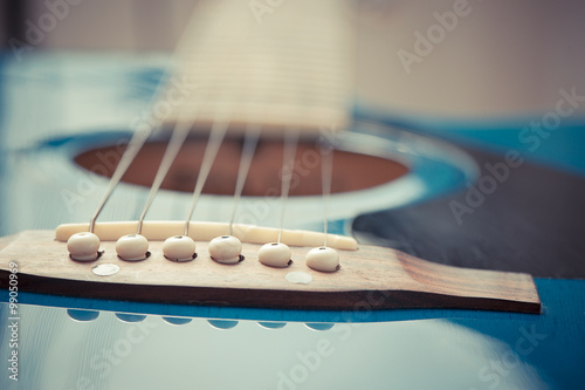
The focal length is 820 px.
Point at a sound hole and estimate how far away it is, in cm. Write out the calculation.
Position in the image: (257, 175)
Edges: (75, 161), (405, 172)
Size in the image = √((405 - 75)² + (172 - 161)²) = 330 px
Actual size ≈ 11.9 cm
Depth = focal length · actual size / size in the image = 820 · 11.9 / 330 = 29.6 cm
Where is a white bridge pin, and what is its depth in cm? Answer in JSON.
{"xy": [323, 259], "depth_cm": 16.2}
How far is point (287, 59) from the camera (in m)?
0.308
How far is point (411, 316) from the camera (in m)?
0.158
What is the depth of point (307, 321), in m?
0.155
